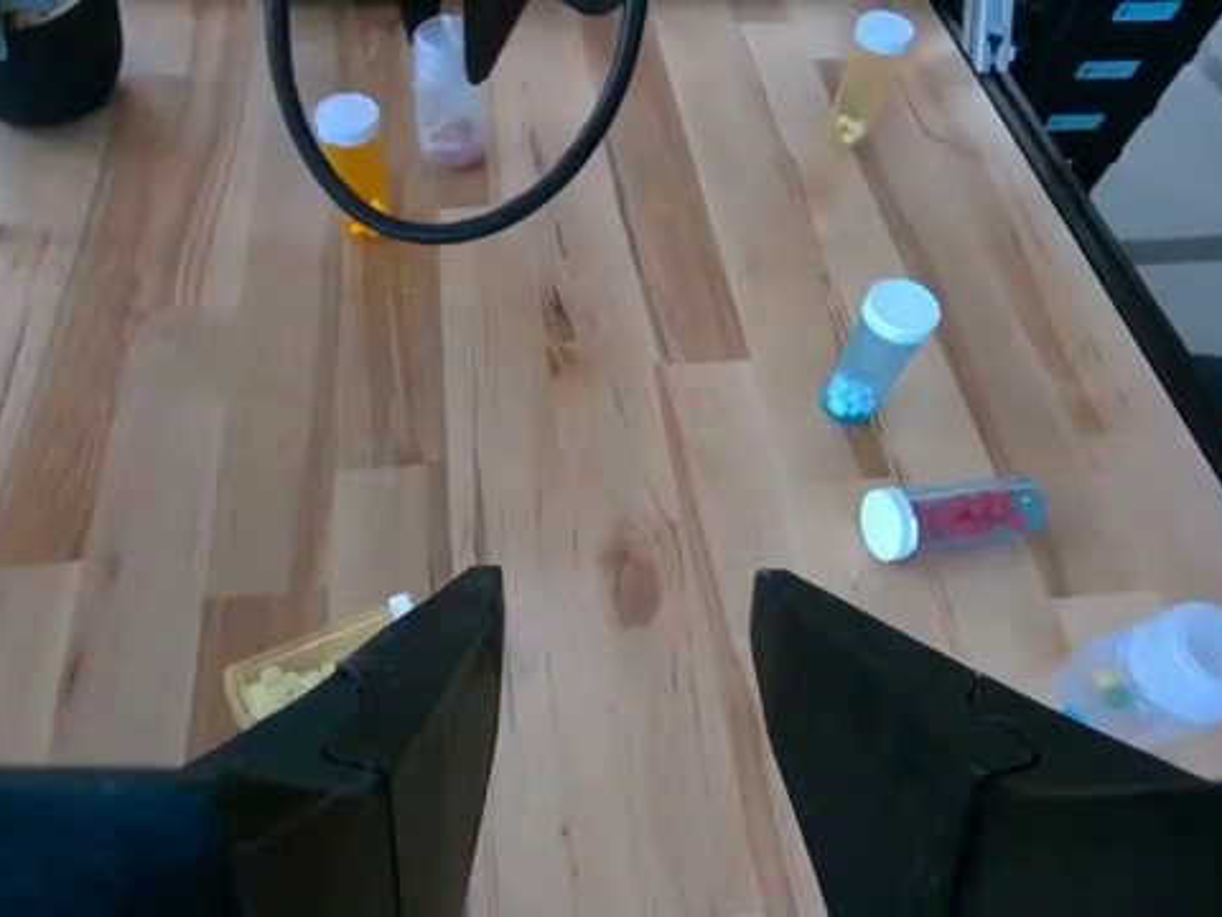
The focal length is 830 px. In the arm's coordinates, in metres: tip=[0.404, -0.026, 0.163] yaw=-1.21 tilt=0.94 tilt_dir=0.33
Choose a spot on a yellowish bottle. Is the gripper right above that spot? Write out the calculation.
Yellowish bottle: at (859, 115)
Where the gripper would land: (583, 843)
Gap right in the image ≈ 0.154 m
Gap up in the image ≈ 0.359 m
Image right, in the arm's axes = (cos(yaw), sin(yaw)) = (cos(-1.21), sin(-1.21)) = (0.353, -0.936)
Image up, in the arm's axes = (-sin(yaw), cos(yaw)) = (0.936, 0.353)
Move = gap right × image right + gap up × image up = 0.154 × (0.353, -0.936) + 0.359 × (0.936, 0.353) = (0.390, -0.017) m
New position = tip + move = (0.404, -0.026) + (0.390, -0.017) = (0.794, -0.043) m
Distance to move = √(0.390² + (-0.017)²) = 0.390 m
Lined up (within 0.02 m)? 0.390 ≥ 0.02, so no
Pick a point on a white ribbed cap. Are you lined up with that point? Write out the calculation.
White ribbed cap: at (344, 113)
Where the gripper would land: (583, 843)
Gap right in the image ≈ -0.100 m
Gap up in the image ≈ 0.270 m
Image right, in the arm's axes = (cos(yaw), sin(yaw)) = (cos(-1.21), sin(-1.21)) = (0.353, -0.936)
Image up, in the arm's axes = (-sin(yaw), cos(yaw)) = (0.936, 0.353)
Move = gap right × image right + gap up × image up = -0.100 × (0.353, -0.936) + 0.270 × (0.936, 0.353) = (0.217, 0.189) m
New position = tip + move = (0.404, -0.026) + (0.217, 0.189) = (0.621, 0.163) m
Distance to move = √(0.217² + 0.189²) = 0.288 m
Lined up (within 0.02 m)? 0.288 ≥ 0.02, so no
